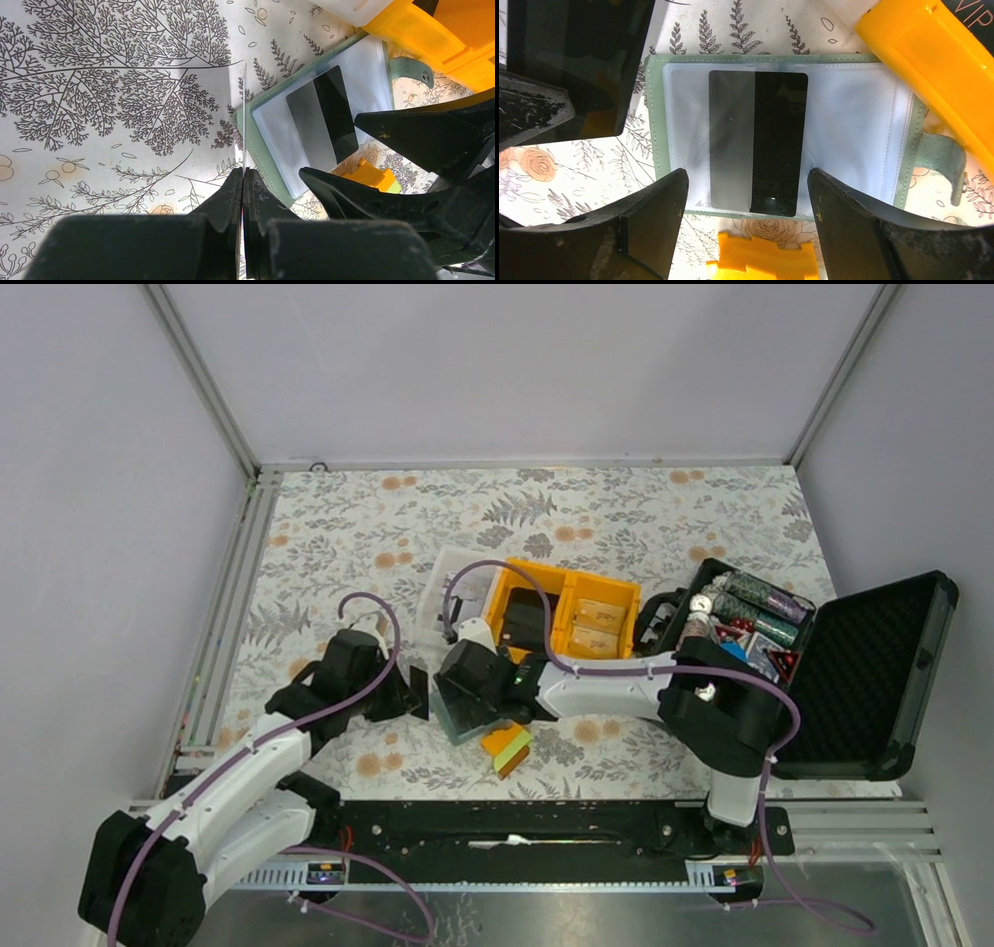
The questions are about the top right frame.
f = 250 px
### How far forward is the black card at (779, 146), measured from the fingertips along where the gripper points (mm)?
14

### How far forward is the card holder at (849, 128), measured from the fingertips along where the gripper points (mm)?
18

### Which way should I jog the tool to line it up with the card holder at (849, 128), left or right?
right

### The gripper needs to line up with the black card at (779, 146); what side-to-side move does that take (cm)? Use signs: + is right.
+1.9

